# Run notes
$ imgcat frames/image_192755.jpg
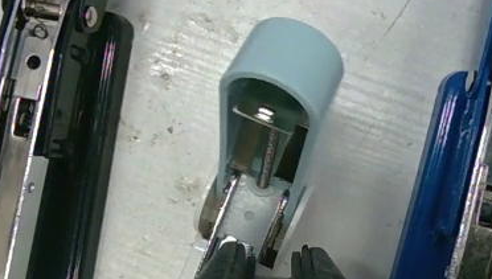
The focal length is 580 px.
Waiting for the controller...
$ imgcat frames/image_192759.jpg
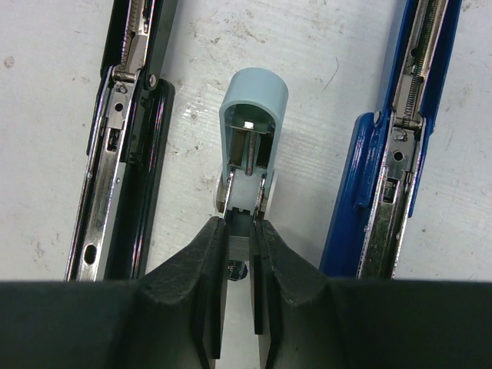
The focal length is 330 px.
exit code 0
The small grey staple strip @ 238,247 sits 0.159m from the camera.
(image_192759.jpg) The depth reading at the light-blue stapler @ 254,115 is 0.116m.
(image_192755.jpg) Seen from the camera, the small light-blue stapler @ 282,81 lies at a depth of 0.122m.
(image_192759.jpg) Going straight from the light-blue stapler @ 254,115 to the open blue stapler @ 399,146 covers 0.072m.
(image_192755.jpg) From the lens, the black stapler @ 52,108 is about 0.163m away.
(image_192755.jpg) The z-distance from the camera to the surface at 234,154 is 0.149m.
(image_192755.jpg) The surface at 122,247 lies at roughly 0.185m from the camera.
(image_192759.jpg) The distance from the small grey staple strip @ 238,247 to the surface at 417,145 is 0.093m.
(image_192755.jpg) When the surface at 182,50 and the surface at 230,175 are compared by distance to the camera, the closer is the surface at 230,175.
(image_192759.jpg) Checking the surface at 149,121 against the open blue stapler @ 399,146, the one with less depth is the open blue stapler @ 399,146.
